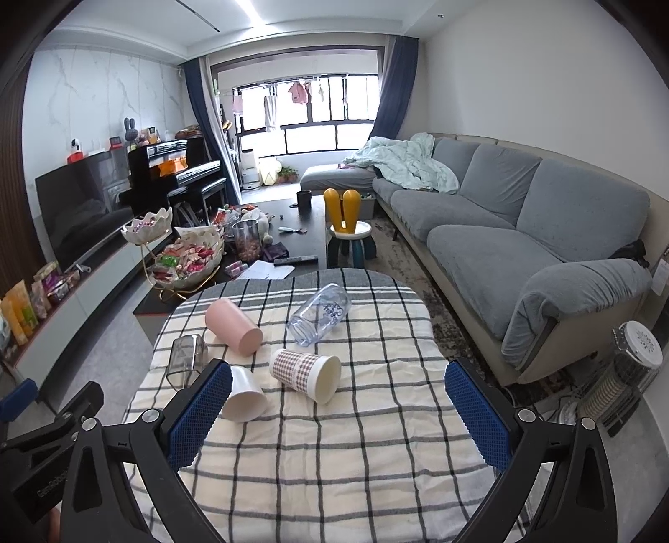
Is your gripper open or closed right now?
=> My gripper is open, with a wide gap between the blue pads.
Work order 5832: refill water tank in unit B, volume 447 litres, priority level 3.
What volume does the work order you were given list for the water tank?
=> The work order lists a volume of 447 litres.
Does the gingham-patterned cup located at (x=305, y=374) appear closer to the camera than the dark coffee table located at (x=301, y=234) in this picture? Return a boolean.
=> true
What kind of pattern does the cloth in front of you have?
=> The cloth has a checked pattern of dark lines on a pale background.
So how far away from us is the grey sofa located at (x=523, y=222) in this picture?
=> 112.2 cm
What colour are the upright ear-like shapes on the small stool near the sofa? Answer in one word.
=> Yellow
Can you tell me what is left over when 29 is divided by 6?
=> The remainder is 5, because 6 times 4 is 24.
